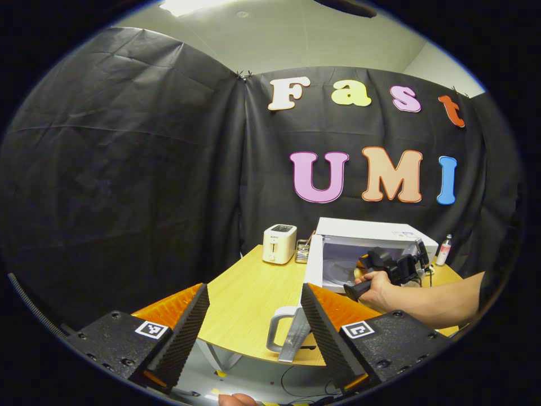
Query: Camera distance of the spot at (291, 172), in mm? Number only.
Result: 973
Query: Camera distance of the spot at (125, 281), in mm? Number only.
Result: 438
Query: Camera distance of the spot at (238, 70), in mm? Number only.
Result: 1011
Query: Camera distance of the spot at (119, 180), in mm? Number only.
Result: 445
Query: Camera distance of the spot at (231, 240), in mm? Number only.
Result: 1008
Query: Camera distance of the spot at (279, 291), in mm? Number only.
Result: 548
